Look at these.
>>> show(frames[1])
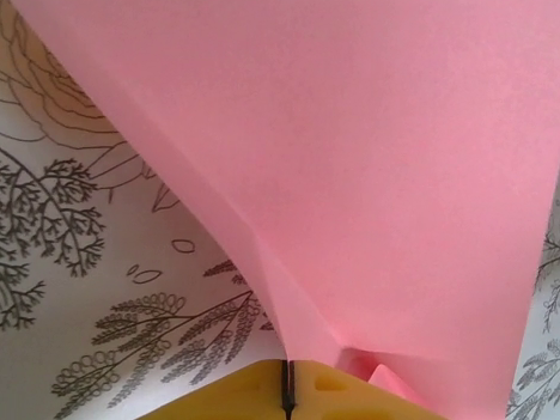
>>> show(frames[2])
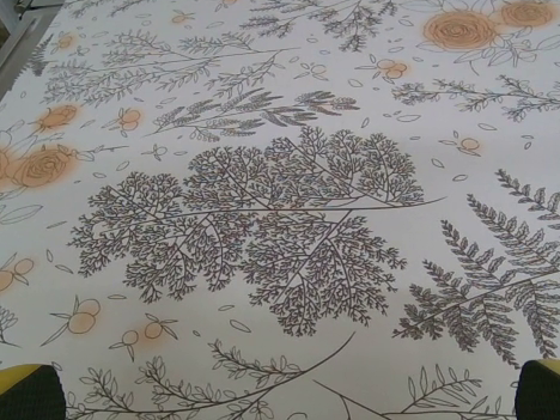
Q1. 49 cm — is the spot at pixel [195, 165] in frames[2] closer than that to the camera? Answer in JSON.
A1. {"value": true}

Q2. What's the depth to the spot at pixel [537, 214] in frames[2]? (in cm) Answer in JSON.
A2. {"value_cm": 18.6}

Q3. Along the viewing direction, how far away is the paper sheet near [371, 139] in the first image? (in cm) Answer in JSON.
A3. {"value_cm": 9.1}

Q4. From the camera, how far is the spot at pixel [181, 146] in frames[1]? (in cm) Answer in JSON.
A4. {"value_cm": 9.0}

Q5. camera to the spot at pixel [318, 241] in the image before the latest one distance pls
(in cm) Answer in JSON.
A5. {"value_cm": 10.2}

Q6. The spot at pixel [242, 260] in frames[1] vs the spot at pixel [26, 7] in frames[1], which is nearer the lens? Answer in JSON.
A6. {"value": "spot at pixel [26, 7] in frames[1]"}

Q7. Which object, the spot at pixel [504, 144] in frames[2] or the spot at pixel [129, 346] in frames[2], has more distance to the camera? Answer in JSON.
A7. {"value": "spot at pixel [504, 144] in frames[2]"}

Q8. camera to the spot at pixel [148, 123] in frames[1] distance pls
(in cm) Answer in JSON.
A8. {"value_cm": 8.7}

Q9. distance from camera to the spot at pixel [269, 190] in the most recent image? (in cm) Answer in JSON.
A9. {"value_cm": 21.2}

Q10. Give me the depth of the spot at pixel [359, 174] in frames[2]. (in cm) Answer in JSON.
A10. {"value_cm": 21.1}

